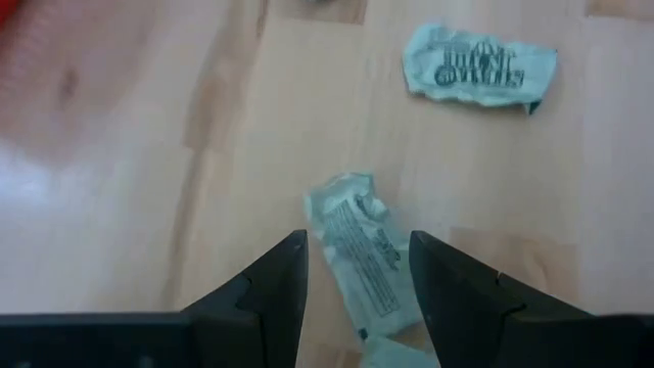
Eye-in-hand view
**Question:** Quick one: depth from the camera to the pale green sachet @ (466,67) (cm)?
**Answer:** 12.5

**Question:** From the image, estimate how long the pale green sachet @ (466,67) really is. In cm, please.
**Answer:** 5.5

